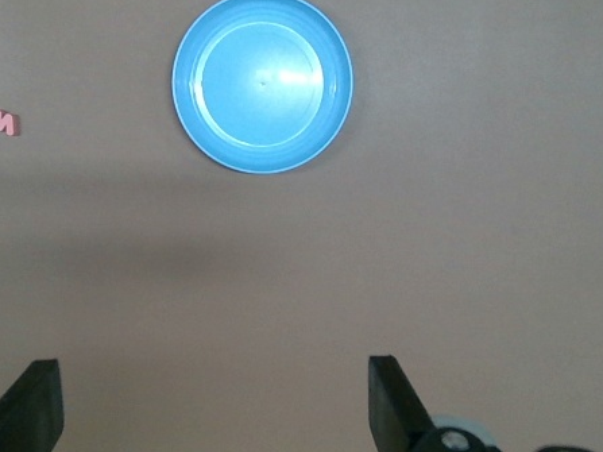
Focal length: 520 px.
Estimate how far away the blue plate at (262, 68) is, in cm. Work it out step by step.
True size ≈ 19.6 cm
Opposite edges: (173, 82), (352, 82)
Size in pixels = 352 - 173 = 179 px
Distance from the camera = focal length × true size / size in pixels = 520 × 19.6 / 179 = 56.9 cm
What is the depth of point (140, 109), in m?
0.601
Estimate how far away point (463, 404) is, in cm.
62.2
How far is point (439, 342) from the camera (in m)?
0.615
